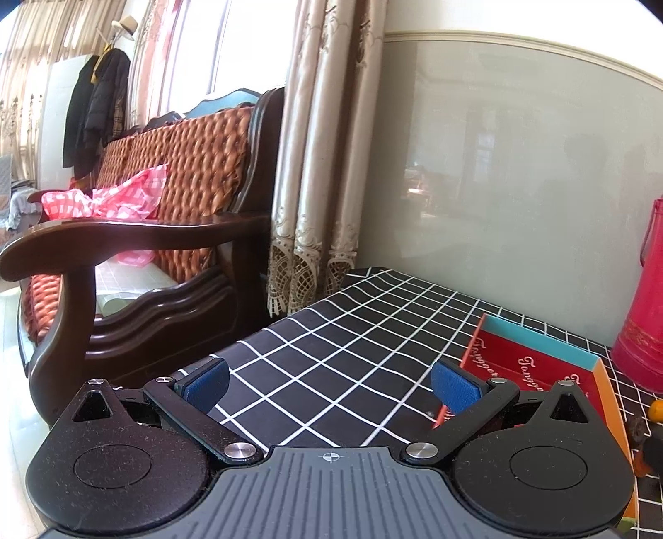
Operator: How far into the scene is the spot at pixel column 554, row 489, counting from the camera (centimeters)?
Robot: 3.9 cm
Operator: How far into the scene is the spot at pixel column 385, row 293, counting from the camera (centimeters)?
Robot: 50.1 cm
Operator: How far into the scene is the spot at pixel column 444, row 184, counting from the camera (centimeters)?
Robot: 55.6 cm
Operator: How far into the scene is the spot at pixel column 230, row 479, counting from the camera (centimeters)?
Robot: 5.0 cm
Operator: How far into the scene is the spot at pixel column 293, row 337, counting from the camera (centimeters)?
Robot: 34.2 cm
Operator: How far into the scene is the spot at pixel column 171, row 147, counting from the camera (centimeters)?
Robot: 85.5 cm
